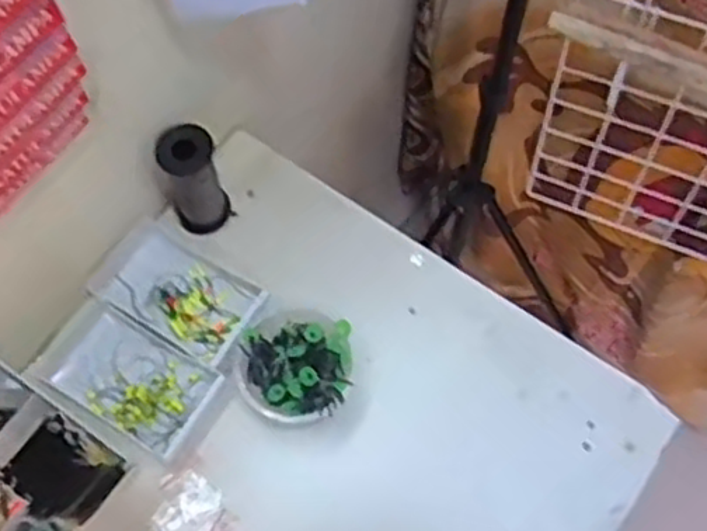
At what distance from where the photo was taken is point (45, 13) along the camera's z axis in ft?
1.742

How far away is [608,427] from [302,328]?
0.913 feet

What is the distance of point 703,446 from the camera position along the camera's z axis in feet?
4.713

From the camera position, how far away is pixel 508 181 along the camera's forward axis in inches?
50.80

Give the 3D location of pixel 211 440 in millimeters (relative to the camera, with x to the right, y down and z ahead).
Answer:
(-120, 148, 773)

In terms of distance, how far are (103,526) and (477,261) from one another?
2.722ft

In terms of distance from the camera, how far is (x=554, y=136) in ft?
3.351

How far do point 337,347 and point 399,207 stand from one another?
2.817 feet

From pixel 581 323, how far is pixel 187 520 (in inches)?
32.93

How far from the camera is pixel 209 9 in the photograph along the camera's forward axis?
65.6cm

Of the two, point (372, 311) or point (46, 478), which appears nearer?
point (46, 478)

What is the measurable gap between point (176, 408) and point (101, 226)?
16.7 centimetres

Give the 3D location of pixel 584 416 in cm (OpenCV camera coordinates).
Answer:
(20.0, 13.1, 78.5)

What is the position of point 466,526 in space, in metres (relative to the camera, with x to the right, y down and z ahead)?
(0.094, 0.217, 0.758)

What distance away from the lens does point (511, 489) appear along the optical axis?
0.766 metres

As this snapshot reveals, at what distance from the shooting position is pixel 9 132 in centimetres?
57.1

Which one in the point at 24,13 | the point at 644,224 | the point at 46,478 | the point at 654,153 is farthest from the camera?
the point at 644,224

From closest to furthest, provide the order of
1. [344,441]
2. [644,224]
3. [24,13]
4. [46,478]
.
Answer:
[24,13] → [46,478] → [344,441] → [644,224]

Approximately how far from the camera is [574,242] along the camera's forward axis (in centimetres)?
132.0

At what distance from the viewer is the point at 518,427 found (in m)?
0.784

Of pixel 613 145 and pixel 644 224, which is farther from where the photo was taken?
pixel 644 224

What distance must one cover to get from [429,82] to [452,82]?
5.0 centimetres
